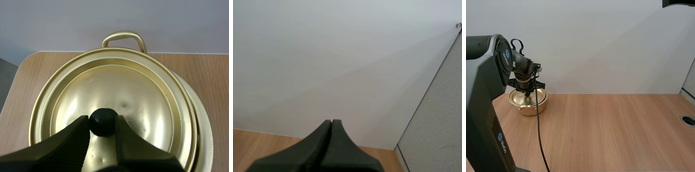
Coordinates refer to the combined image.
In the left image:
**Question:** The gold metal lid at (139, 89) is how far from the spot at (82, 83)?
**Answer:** 2.6 in

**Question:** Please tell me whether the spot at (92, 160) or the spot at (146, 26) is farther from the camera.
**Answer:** the spot at (146, 26)

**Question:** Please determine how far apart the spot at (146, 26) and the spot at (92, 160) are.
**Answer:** 6.7 in

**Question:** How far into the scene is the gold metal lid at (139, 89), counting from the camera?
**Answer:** 5.8 in

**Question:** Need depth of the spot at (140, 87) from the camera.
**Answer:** 5.8 in

